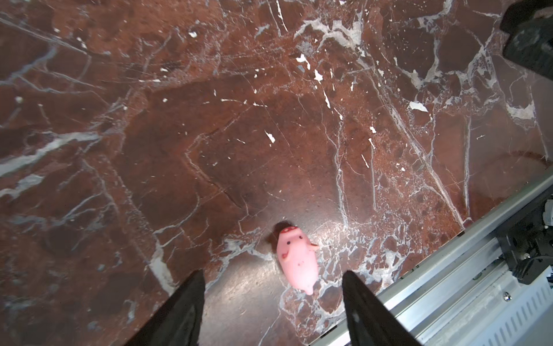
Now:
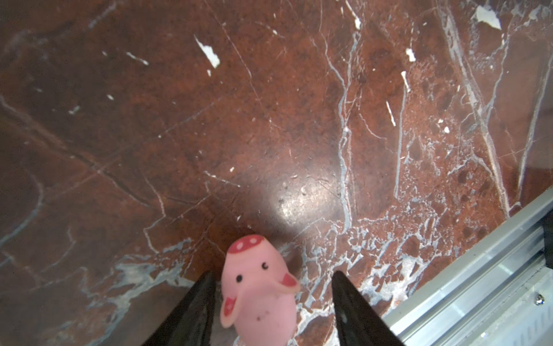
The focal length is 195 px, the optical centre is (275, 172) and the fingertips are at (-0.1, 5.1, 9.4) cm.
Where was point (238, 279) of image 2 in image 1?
[288, 243]
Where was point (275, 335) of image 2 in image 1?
[307, 275]
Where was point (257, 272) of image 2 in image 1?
[297, 240]
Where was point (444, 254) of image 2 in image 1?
[416, 252]
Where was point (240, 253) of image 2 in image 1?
[286, 232]
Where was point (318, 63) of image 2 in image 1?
[322, 137]
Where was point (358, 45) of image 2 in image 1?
[342, 127]
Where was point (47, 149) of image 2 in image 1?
[203, 181]
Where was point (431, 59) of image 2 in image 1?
[386, 131]
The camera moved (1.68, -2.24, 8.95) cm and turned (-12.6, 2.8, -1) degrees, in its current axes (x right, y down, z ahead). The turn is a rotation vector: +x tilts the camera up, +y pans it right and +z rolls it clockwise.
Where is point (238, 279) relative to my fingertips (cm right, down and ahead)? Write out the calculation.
Same point in image 1: (288, 243)
Lens distortion: small
Corrected for the turn = (288, 243) rotated by (12.6, -2.8, 1) degrees = (277, 197)
Shift in y = 197 - 279 = -82 px
Pixels from centre = 197 - 172 = 25 px
Depth = (focal length * move down - pixels from centre * move ahead) / shift = (195 * (-2.24) - 25 * 8.95) / (-82) = (-436.8 - 223.75) / (-82) = -660.55 / (-82) = 8.1 cm
Right of the camera ≈ -1.5 cm
Down from the camera ≈ 4.2 cm
From the fingertips = (right, down, depth) - fingertips = (-1.5, 4.2, 8.1) - (-0.1, 5.1, 9.4) = (-1.4, -0.9, -1.3) cm
Between the fingers? maybe
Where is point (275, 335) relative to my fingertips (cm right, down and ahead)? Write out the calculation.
Same point in image 1: (307, 275)
Lens distortion: small
Corrected for the turn = (307, 275) rotated by (12.6, -2.8, 1) degrees = (294, 225)
Shift in y = 225 - 335 = -110 px
Pixels from centre = 225 - 172 = 53 px
Depth = (focal length * move down - pixels from centre * move ahead) / shift = (195 * (-2.24) - 53 * 8.95) / (-110) = (-436.8 - 474.35) / (-110) = -911.15 / (-110) = 8.3 cm
Right of the camera ≈ 0.0 cm
Down from the camera ≈ 6.5 cm
From the fingertips = (right, down, depth) - fingertips = (0.0, 6.5, 8.3) - (-0.1, 5.1, 9.4) = (0.1, 1.4, -1.1) cm
Between the fingers? yes
